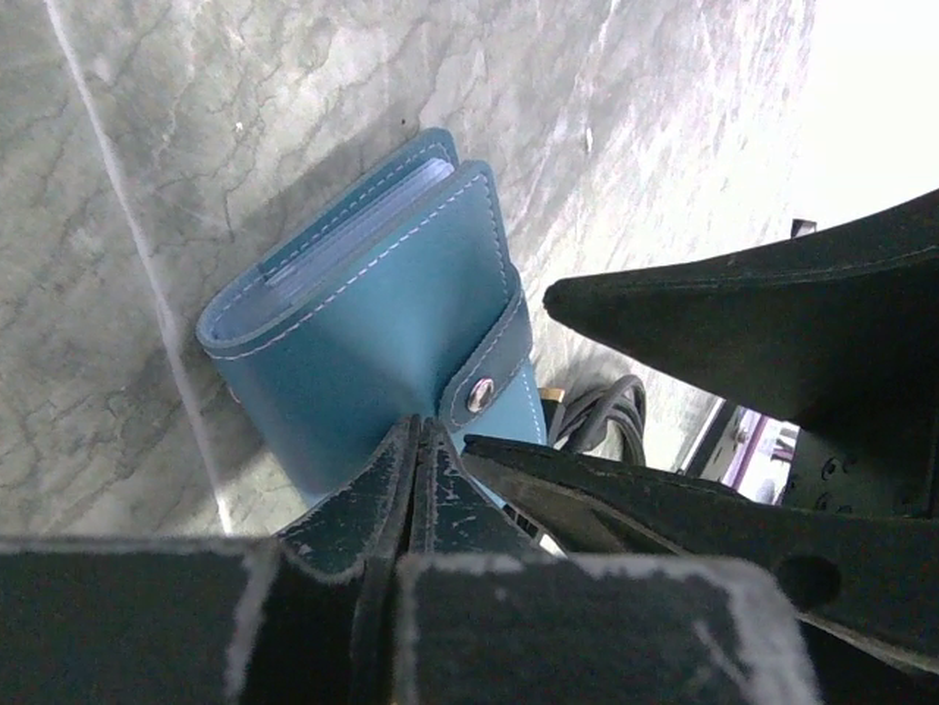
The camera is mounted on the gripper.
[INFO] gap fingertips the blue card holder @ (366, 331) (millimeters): 33
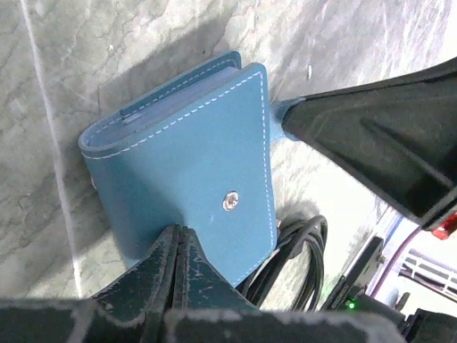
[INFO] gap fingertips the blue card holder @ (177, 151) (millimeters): 36
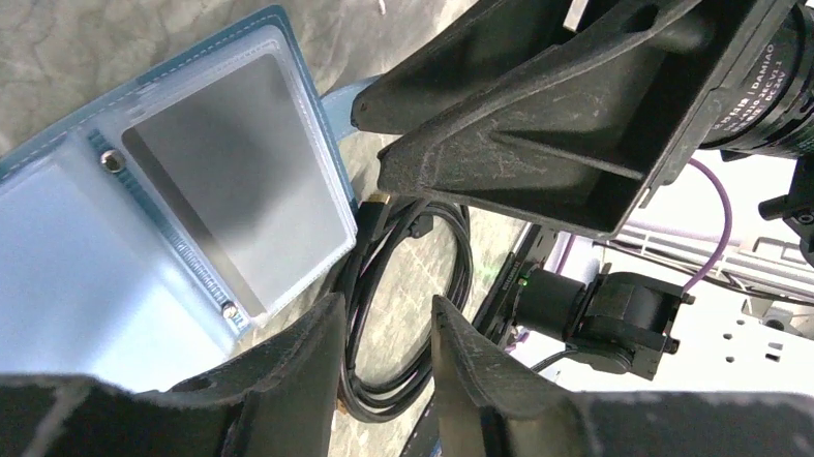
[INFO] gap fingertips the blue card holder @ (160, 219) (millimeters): 76
